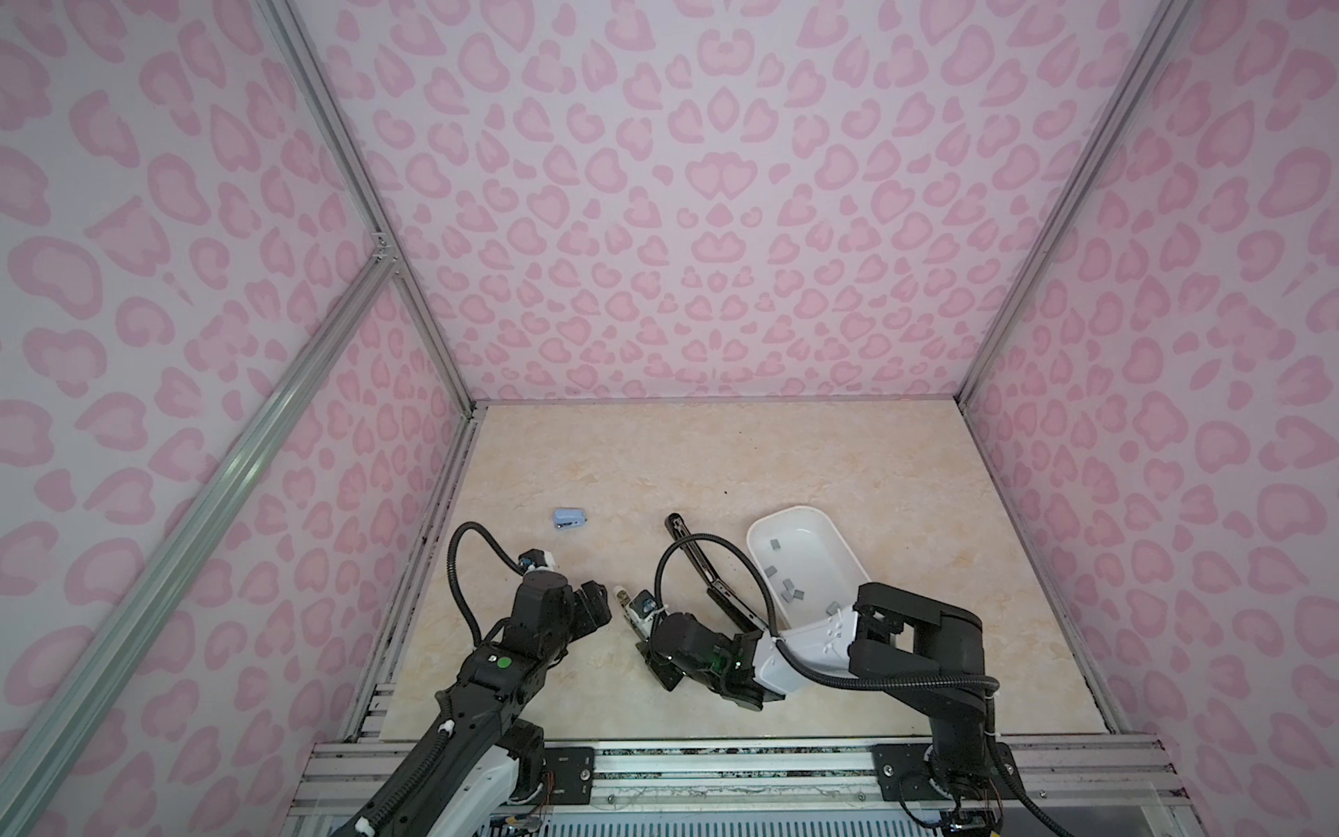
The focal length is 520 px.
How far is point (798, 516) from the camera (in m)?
0.957
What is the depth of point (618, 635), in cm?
88.1
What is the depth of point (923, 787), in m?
0.736
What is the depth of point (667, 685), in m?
0.777
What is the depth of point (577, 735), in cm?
79.6
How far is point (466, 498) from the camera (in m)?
1.073
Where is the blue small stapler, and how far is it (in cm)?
(564, 519), 100.4 cm
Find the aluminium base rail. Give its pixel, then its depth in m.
(629, 774), 0.759 m
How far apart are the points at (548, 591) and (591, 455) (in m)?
0.517
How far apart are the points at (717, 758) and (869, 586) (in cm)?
42.8
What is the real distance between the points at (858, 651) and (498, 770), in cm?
44.1
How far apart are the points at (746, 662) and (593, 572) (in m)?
0.407
